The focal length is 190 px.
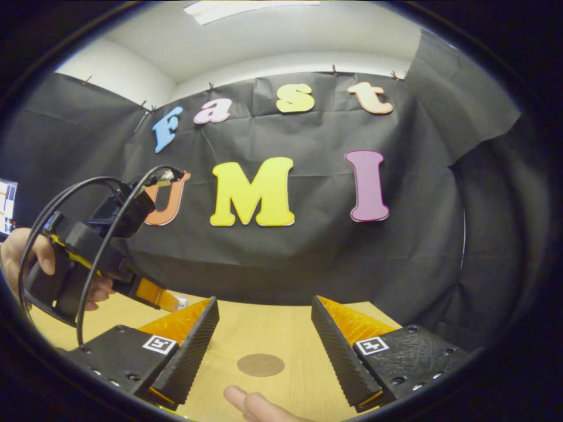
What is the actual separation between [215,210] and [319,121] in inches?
27.16

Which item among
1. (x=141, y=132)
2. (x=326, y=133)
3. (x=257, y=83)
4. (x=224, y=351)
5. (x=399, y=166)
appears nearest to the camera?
(x=224, y=351)

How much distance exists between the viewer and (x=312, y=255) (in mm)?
673

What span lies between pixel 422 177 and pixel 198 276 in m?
1.044

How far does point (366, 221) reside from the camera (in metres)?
0.628

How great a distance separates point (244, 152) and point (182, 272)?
2.307 feet

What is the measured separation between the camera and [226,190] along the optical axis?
2.688 ft

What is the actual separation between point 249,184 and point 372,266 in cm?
63.0

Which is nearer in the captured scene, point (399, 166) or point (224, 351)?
point (224, 351)

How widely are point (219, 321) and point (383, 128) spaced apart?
1.050 m

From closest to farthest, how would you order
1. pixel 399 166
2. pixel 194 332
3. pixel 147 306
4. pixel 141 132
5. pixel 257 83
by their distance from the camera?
pixel 194 332 → pixel 147 306 → pixel 399 166 → pixel 257 83 → pixel 141 132

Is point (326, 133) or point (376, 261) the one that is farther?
point (326, 133)

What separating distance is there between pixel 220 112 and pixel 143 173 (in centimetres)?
68.5

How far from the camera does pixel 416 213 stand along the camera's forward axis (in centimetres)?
57.2

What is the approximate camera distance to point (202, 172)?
880 mm

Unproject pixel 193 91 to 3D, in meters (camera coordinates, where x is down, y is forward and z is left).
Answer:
(-1.144, 1.114, 0.706)

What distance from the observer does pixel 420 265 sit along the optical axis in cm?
52.7

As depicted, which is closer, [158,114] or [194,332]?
[194,332]

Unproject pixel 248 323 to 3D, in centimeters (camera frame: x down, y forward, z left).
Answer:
(39.9, 48.2, 9.6)

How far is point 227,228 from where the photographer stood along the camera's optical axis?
2.552 feet

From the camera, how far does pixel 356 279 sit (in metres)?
0.626

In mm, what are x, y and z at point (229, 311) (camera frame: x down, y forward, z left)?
(407, 560, 180)

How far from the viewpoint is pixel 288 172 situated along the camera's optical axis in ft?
2.510
